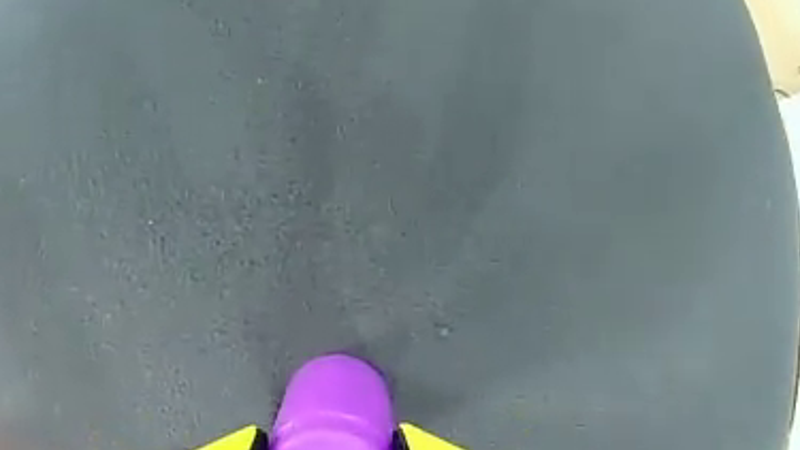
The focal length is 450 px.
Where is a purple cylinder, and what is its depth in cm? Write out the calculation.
Position in the image: (336, 421)
Edge pixels: (272, 442), (392, 447)
Size in the image = √((392 - 272)² + (447 - 442)²) = 120 px
Real size ≈ 2.6 cm
Depth = focal length × real size / size in the image = 450 × 2.6 / 120 = 9.8 cm
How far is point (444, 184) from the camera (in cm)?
14.0
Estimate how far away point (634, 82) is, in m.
0.14
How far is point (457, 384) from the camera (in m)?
0.14
